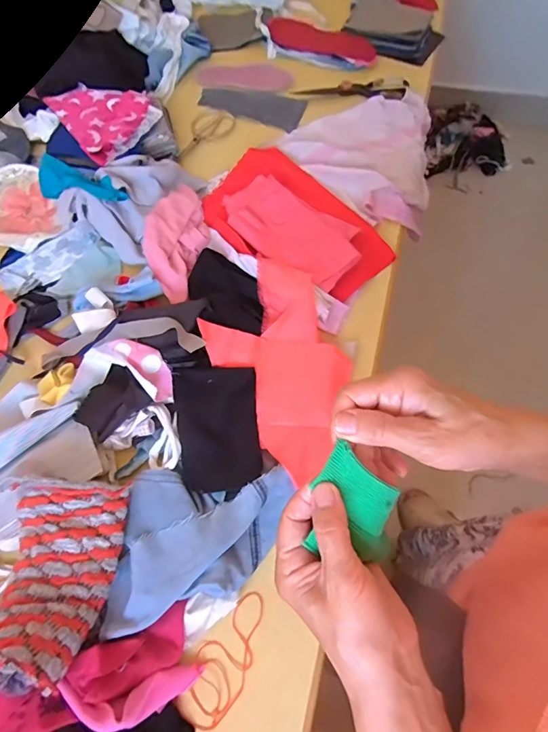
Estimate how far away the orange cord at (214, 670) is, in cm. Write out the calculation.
Endpoints: (249, 591), (200, 731)
Real span ≈ 18.2 cm
Span in pixels = sqrt((249 - 200)^2 + (731 - 591)^2) = 148 px
Focal length ≈ 440 px
Distance from the camera = focal length * real span / span in pixels = 440 * 18.2 / 148 = 54.1 cm
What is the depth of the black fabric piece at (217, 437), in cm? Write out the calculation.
Endpoints: (210, 366), (220, 491)
Real span ≈ 18.1 cm
Span in pixels = sqrt((220 - 210)^2 + (491 - 366)^2) = 125 px
Distance from the camera = focal length * real span / span in pixels = 440 * 18.1 / 125 = 63.7 cm
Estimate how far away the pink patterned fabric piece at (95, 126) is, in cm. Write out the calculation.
Endpoints: (47, 97), (102, 166)
Real span ≈ 17.1 cm
Span in pixels = sqrt((102 - 47)^2 + (166 - 97)^2) = 88 px
Distance from the camera = focal length * real span / span in pixels = 440 * 17.1 / 88 = 85.5 cm
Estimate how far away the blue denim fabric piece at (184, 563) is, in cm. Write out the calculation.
Endpoints: (100, 639), (287, 473)
Real span ≈ 31.9 cm
Span in pixels = sqrt((287 - 100)^2 + (639 - 473)^2) = 250 px
Distance from the camera = focal length * real span / span in pixels = 440 * 31.9 / 250 = 56.1 cm
